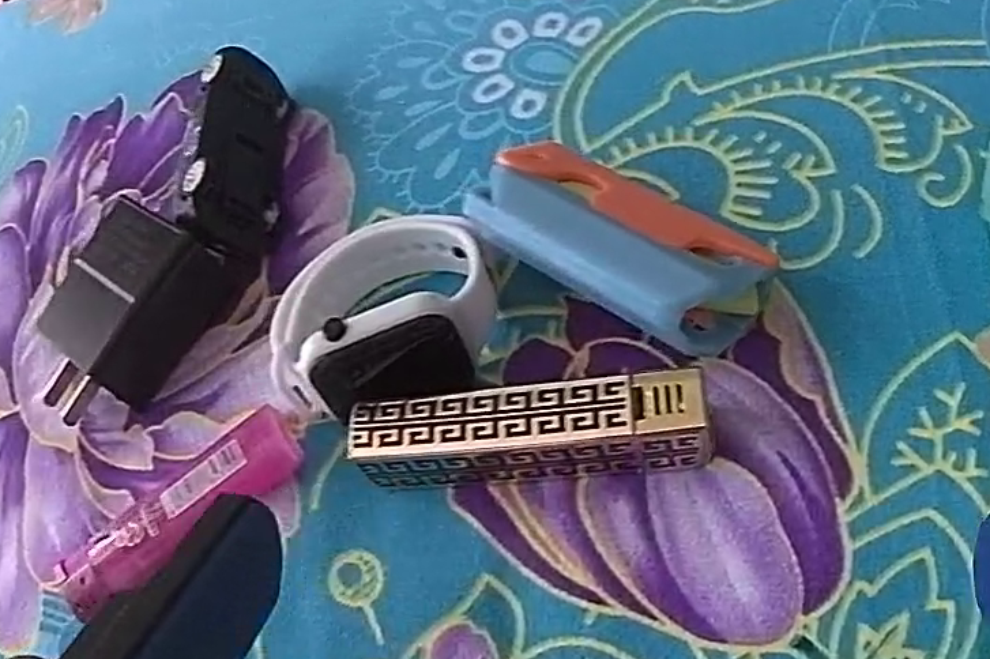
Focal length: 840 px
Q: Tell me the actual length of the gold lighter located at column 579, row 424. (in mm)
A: About 80mm
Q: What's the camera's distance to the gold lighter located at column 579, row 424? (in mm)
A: About 175mm
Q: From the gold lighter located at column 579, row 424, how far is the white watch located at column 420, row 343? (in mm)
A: About 42mm
